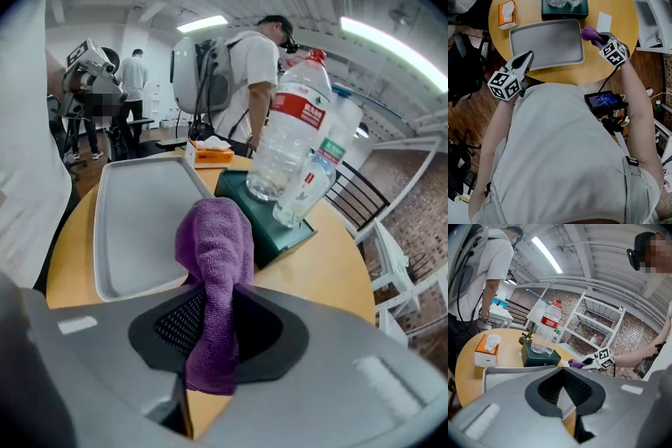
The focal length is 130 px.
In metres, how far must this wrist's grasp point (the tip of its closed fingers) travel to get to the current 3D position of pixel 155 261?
0.136

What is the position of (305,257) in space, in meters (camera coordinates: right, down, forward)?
(0.197, 0.083, 0.289)

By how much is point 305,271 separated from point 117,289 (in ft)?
1.168

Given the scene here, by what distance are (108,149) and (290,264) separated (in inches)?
42.28

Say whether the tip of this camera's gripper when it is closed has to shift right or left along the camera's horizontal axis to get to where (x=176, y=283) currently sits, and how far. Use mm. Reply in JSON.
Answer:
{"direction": "left", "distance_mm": 64}

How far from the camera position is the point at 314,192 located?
17.9 cm

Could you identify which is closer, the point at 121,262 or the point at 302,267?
the point at 121,262

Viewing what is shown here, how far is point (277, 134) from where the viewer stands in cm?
18.7

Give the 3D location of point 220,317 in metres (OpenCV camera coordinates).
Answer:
(-0.002, 0.072, 0.091)

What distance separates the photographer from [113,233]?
0.195 meters

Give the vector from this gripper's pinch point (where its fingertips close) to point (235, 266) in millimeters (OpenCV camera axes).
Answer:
(17, -16, -5)

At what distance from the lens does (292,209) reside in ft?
0.700

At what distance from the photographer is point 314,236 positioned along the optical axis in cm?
34.8

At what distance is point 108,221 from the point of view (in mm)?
203

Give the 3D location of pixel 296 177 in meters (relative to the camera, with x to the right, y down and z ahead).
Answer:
(0.118, -0.076, 0.193)

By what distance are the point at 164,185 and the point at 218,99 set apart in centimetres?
59.3

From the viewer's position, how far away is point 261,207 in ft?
0.824

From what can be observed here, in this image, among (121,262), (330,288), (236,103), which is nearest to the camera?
(121,262)

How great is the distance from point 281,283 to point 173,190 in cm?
31.2

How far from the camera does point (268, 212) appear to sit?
0.807 ft

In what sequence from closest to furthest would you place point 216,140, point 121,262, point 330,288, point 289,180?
point 121,262 → point 289,180 → point 330,288 → point 216,140

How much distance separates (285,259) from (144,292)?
276 mm

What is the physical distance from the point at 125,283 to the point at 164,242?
0.090m

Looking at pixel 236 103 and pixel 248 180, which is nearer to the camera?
pixel 248 180

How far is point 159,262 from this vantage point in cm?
19.7

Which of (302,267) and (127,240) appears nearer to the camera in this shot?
(127,240)

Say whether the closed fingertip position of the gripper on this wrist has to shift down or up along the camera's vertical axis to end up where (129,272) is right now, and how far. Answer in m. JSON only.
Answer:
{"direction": "down", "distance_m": 0.025}
